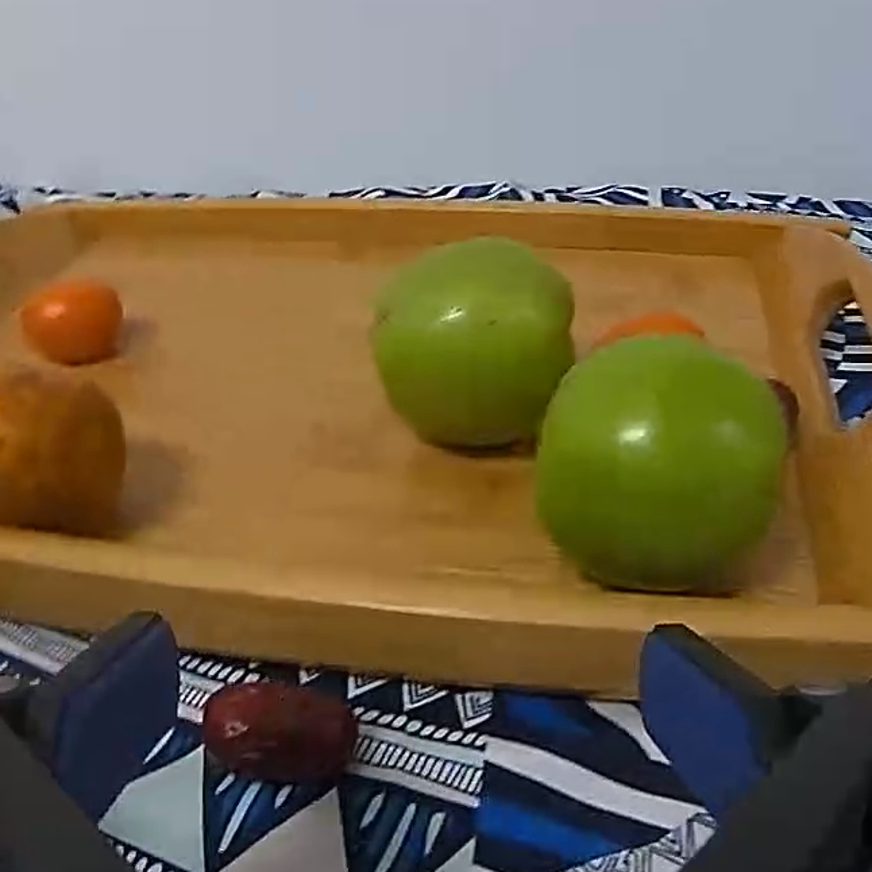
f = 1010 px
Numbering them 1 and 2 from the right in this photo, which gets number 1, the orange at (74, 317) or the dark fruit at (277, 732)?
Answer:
the dark fruit
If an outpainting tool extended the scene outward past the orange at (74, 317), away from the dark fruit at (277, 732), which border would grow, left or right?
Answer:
left
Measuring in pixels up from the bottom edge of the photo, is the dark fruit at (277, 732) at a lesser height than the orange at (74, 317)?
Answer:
yes
